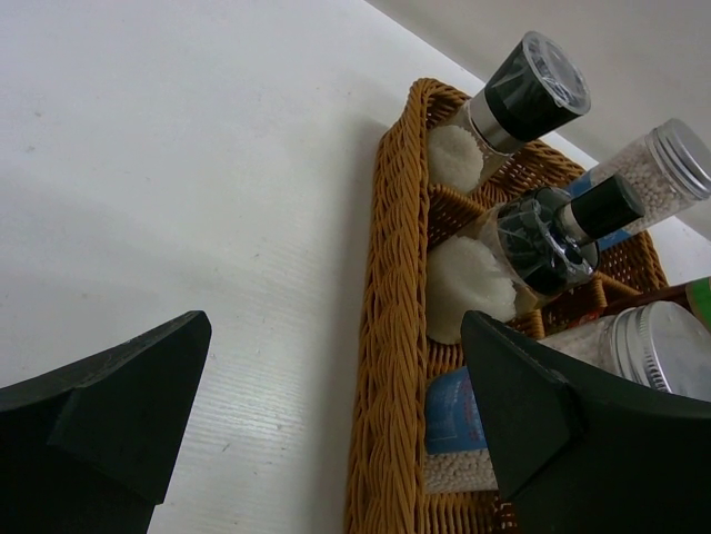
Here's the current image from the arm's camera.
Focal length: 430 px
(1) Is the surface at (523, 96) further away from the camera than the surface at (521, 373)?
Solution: yes
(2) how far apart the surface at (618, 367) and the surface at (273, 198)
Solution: Around 8.6in.
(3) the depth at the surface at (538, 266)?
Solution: I'd estimate 8.6in.
